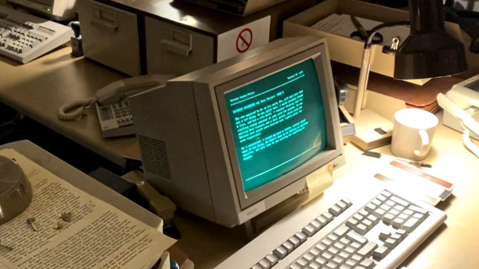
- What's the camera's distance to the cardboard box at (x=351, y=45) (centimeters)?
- 193.2 cm.
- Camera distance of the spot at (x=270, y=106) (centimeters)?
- 158.8 cm.
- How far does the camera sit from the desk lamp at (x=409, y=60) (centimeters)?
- 164.4 cm.
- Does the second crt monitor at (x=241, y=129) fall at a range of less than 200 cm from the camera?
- Yes.
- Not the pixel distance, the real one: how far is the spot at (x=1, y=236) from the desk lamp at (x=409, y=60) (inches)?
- 32.1 in.
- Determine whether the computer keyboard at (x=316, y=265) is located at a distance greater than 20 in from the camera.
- Yes.
